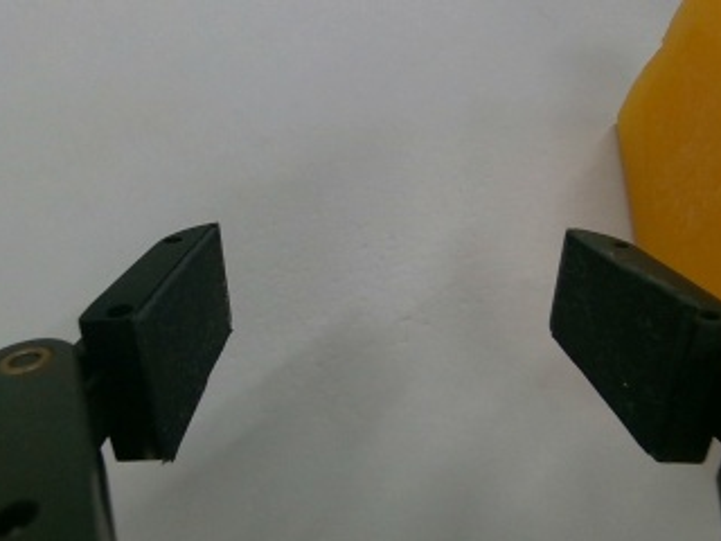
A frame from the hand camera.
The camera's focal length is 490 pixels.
measured distance the surface at 544,341 to the surface at 359,28:
0.145 m.
depth at the surface at 505,440:
0.126 m.
measured depth of the surface at 330,490:
0.121 m.
the surface at 165,375 camera depth:
0.077 m.
the surface at 620,508 depth from viewpoint:
0.119 m.
point-to-point distance the surface at 165,375–the surface at 469,289:
0.095 m.
